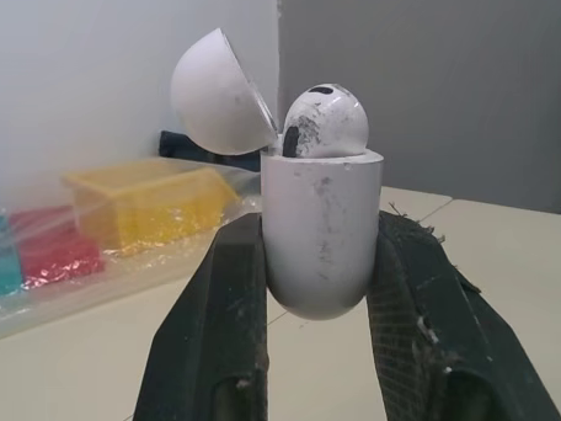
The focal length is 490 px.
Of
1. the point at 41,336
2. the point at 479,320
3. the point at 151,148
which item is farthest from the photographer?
the point at 151,148

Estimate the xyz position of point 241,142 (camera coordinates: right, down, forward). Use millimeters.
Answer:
(-7, -12, 82)

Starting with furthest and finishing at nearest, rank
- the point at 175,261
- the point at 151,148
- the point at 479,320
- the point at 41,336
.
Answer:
1. the point at 151,148
2. the point at 175,261
3. the point at 41,336
4. the point at 479,320

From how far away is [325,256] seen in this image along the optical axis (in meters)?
0.079

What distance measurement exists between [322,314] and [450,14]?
859mm

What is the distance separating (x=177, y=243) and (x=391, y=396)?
1.464 ft

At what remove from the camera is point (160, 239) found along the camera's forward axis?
1.641 feet

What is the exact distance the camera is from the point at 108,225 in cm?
48.6

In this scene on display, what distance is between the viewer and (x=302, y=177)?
7.6cm

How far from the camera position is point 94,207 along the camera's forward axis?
0.506 meters

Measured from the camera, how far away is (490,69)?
0.826 meters

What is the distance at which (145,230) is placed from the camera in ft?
1.625

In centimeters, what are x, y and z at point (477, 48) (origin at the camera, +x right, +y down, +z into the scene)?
(34.1, -27.9, 82.0)

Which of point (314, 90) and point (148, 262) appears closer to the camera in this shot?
point (314, 90)

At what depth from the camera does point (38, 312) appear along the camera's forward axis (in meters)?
0.398

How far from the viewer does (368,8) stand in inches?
33.52

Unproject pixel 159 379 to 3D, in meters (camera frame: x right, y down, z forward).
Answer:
(-0.016, 0.022, 0.063)

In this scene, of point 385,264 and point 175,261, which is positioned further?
point 175,261

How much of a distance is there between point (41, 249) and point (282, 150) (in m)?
0.426

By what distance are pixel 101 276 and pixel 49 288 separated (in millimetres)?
44

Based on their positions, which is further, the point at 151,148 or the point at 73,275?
the point at 151,148

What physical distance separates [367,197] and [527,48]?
879mm

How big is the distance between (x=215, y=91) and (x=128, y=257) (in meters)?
0.418
